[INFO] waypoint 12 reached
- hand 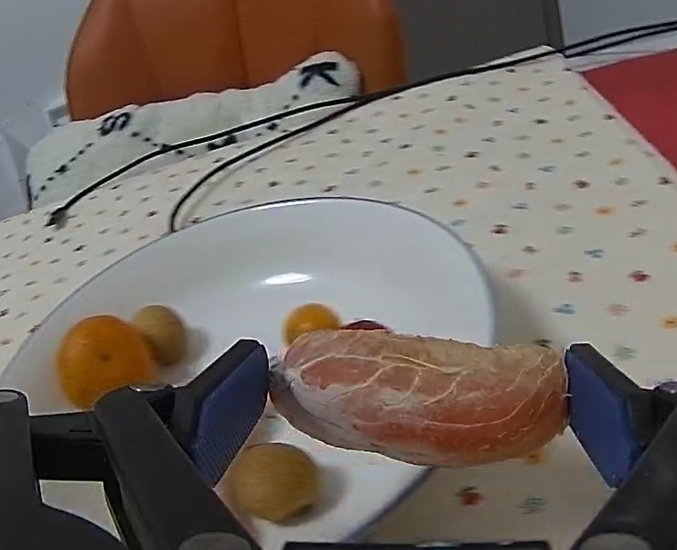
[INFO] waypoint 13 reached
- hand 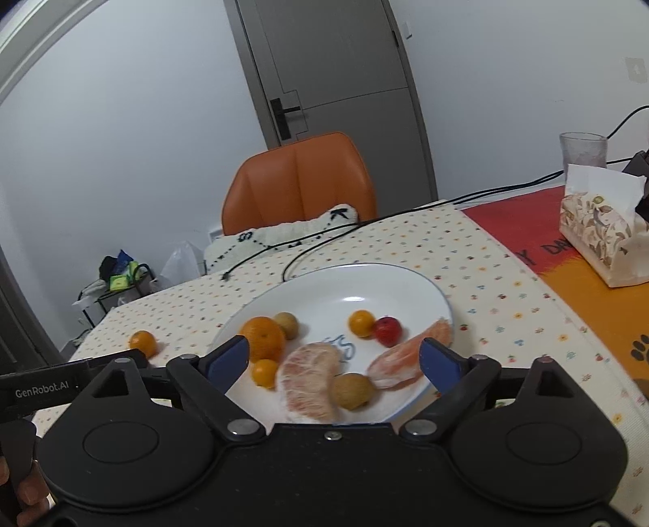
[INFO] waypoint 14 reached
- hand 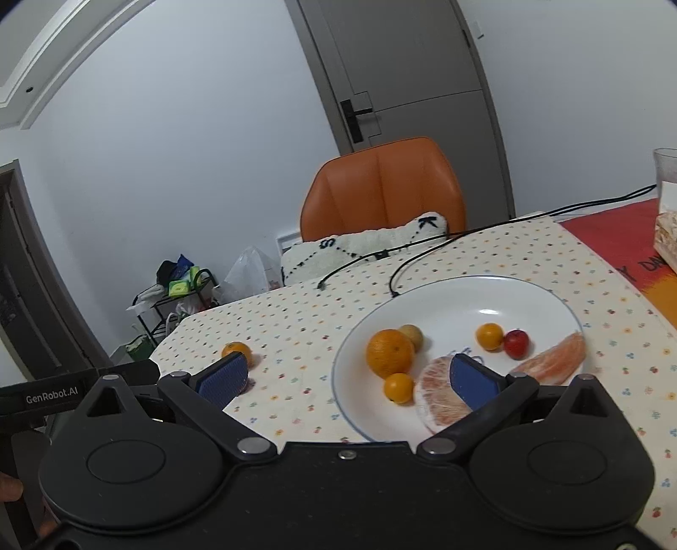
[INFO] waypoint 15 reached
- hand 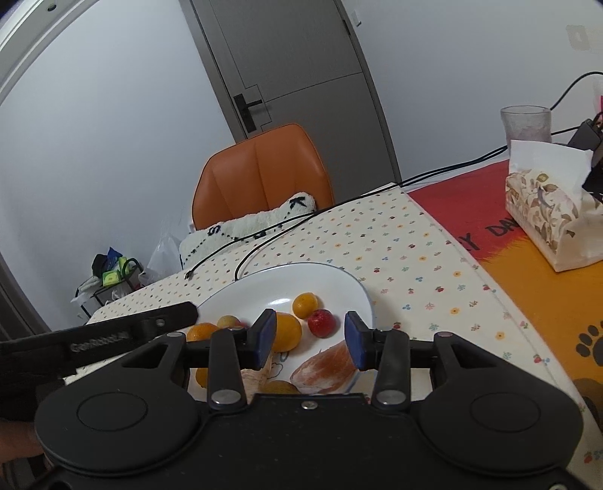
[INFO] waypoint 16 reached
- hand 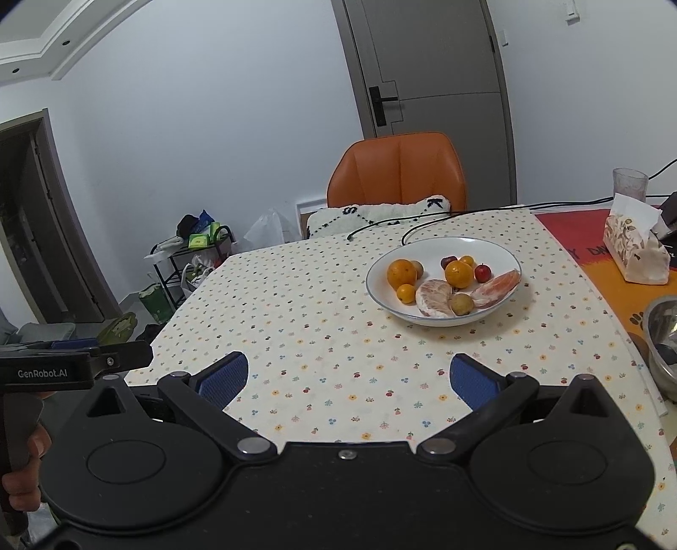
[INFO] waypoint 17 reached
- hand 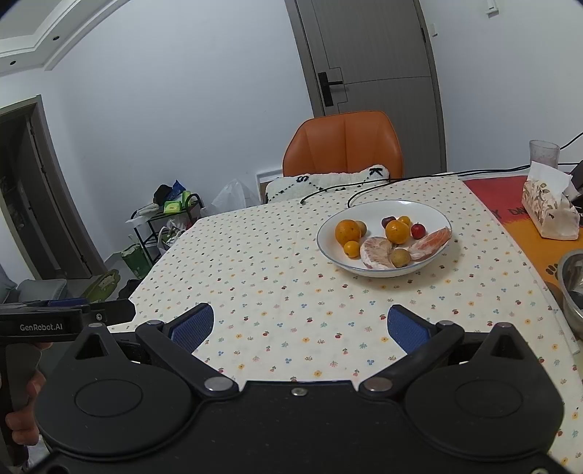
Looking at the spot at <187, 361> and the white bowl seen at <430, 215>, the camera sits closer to the spot at <187, 361>.
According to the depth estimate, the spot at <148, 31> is 136.1 centimeters from the camera.
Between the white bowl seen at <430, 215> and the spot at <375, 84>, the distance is 148.6 centimeters.
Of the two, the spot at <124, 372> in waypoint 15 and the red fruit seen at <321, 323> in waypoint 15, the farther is the red fruit seen at <321, 323> in waypoint 15.
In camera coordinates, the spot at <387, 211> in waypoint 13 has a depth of 173.7 centimeters.
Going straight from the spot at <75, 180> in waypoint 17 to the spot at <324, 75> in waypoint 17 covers 251.3 centimeters.
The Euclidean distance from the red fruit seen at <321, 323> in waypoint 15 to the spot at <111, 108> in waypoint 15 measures 187.9 centimeters.
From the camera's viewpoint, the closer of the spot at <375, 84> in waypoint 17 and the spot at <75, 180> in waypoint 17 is the spot at <375, 84> in waypoint 17.
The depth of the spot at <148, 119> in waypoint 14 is 145.8 centimeters.
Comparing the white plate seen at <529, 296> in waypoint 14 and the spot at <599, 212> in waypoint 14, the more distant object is the spot at <599, 212> in waypoint 14.
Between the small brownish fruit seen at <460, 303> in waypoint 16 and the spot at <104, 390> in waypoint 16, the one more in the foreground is the spot at <104, 390> in waypoint 16.
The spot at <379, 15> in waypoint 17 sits 124.1 centimeters from the camera.
